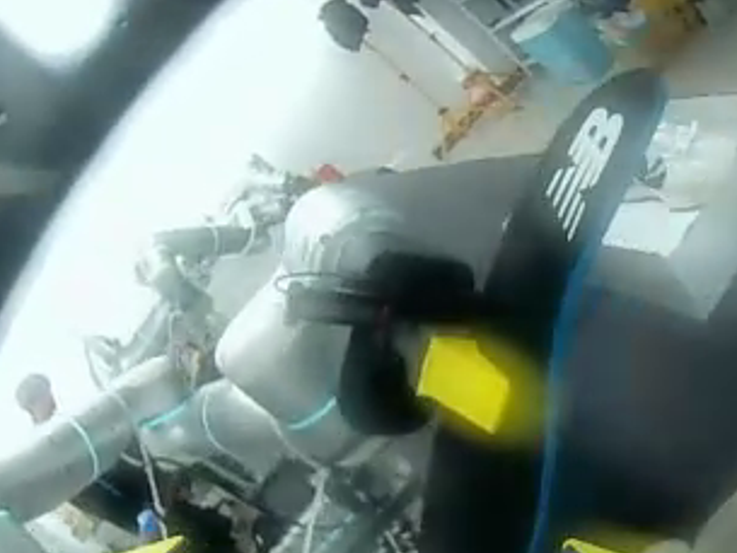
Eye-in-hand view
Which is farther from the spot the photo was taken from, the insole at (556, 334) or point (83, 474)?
point (83, 474)
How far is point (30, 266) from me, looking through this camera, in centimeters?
369.1
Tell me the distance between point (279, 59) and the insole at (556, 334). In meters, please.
4.790
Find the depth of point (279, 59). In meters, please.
4.389
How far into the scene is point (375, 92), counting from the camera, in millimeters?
4680
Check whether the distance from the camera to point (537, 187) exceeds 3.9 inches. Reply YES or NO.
YES
